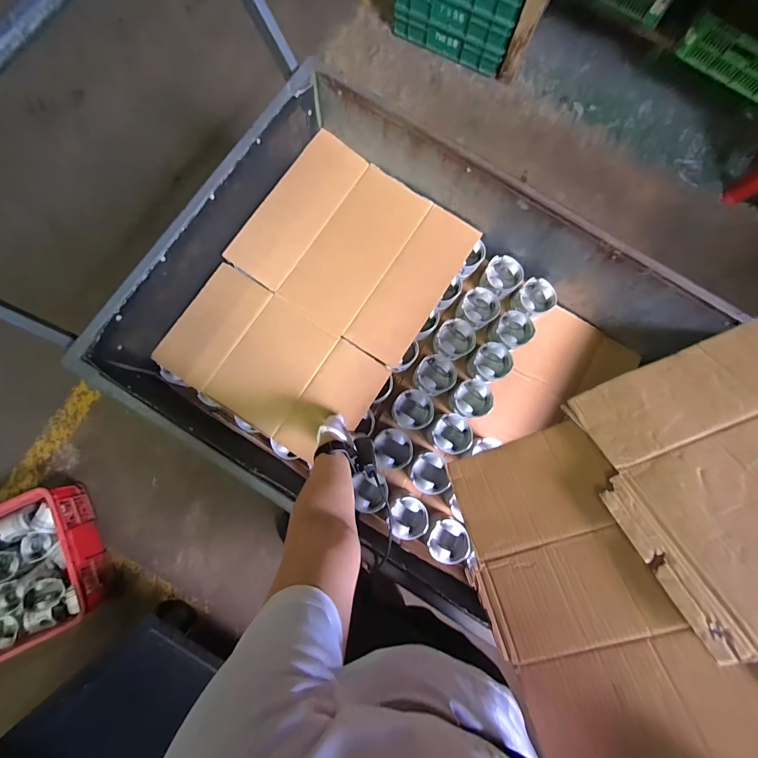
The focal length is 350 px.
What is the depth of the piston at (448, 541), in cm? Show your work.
Opposite edges: (448, 518), (448, 565)
True size ≈ 11.0 cm
Size in the image = 565 − 518 = 47 px
Distance from the camera = focal length × true size ÷ size in the image = 350 × 11.0 ÷ 47 = 81.9 cm
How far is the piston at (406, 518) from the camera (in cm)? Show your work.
Opposite edges: (409, 495), (409, 541)
True size ≈ 10.8 cm
Size in the image = 541 − 495 = 46 px
Distance from the camera = focal length × true size ÷ size in the image = 350 × 10.8 ÷ 46 = 82.2 cm
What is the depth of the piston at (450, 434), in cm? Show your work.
Opposite edges: (427, 435), (473, 435)
True size ≈ 11.1 cm
Size in the image = 473 − 427 = 46 px
Distance from the camera = focal length × true size ÷ size in the image = 350 × 11.1 ÷ 46 = 84.5 cm
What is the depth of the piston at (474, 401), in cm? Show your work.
Opposite edges: (449, 398), (493, 398)
True size ≈ 11.0 cm
Size in the image = 493 − 449 = 44 px
Distance from the camera = focal length × true size ÷ size in the image = 350 × 11.0 ÷ 44 = 87.5 cm
